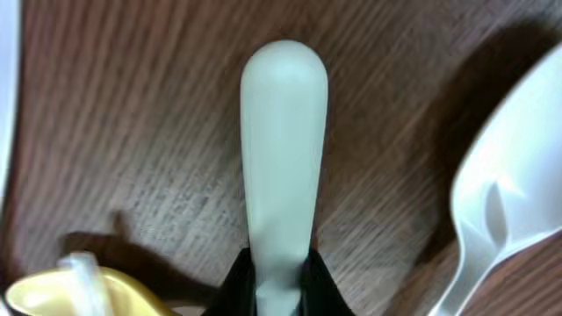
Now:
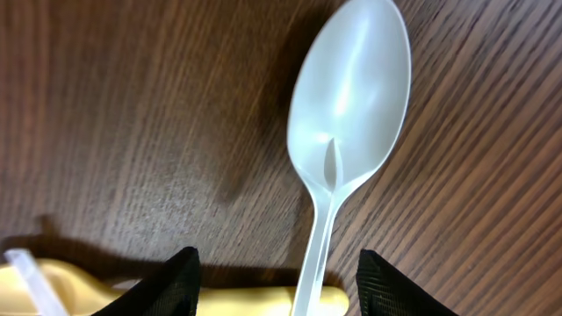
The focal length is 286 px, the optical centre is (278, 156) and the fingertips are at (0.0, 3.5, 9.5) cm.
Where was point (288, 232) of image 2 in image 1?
[398, 281]
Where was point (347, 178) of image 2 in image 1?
[516, 236]
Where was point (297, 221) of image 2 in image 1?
[413, 272]
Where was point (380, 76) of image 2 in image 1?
out of view
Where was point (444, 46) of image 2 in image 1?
out of view
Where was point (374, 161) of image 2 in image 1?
[550, 222]
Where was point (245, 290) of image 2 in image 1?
out of view
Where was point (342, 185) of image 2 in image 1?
[507, 243]
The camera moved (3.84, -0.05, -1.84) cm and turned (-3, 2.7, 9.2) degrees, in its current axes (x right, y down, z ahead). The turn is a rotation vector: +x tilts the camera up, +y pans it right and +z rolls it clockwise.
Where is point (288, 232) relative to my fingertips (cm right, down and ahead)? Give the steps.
In image 1: (398, 281)
Lens distortion: small
Without the rotation = (398, 281) rotated by (3, -2.7, -9.2) degrees = (397, 243)
Parallax in x = 397 - 288 = 109 px
Pixels from centre = 397 - 278 = 119 px
Depth = (focal length × move right - pixels from centre × move ahead) / parallax = (286 × 3.84 - 119 × (-1.84)) / 109 = (1098.24 - (-218.96)) / 109 = 1317.2 / 109 = 12.1 cm
Right of the camera = (x - centre x) × depth / focal length = (288 - 278) × 12.1 / 286 = 0.4 cm
Down from the camera = (y - centre y) × depth / focal length = (232 - 156) × 12.1 / 286 = 3.2 cm
Offset = (right, down, depth) - fingertips = (0.4, 3.2, 12.1) - (0.0, 3.5, 9.5) = (0.4, -0.3, 2.6) cm
Between the fingers? no
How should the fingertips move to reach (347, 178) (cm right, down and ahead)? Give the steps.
In image 1: (516, 236)
Lens distortion: small
Without the rotation = (516, 236) rotated by (3, -2.7, -9.2) degrees = (500, 181)
Parallax in x = 500 - 347 = 153 px
Pixels from centre = 500 - 278 = 222 px
Depth = (focal length × move right - pixels from centre × move ahead) / parallax = (286 × 3.84 - 222 × (-1.84)) / 153 = (1098.24 - (-408.48)) / 153 = 1506.72 / 153 = 9.8 cm
Right of the camera = (x - centre x) × depth / focal length = (347 - 278) × 9.8 / 286 = 2.4 cm
Down from the camera = (y - centre y) × depth / focal length = (178 - 156) × 9.8 / 286 = 0.8 cm
Offset = (right, down, depth) - fingertips = (2.4, 0.8, 9.8) - (0.0, 3.5, 9.5) = (2.4, -2.7, 0.3) cm
Between the fingers? no
